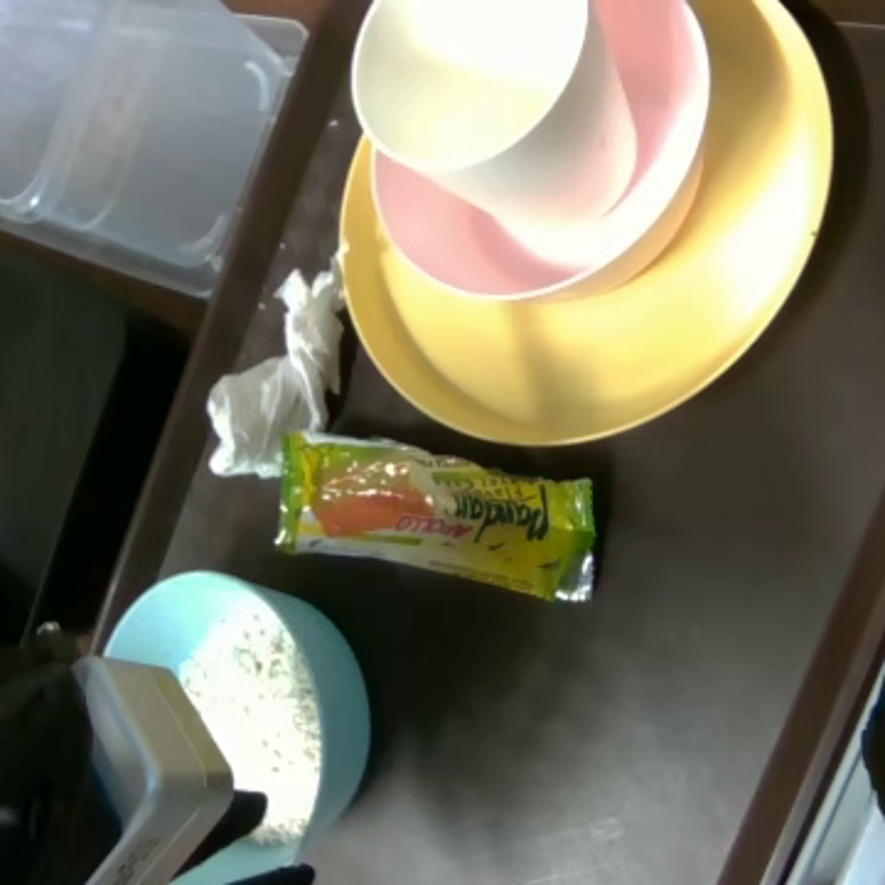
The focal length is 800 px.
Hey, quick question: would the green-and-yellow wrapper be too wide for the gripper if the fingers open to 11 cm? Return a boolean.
False
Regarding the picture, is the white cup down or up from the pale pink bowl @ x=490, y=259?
Up
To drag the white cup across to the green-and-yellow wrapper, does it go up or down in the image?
Down
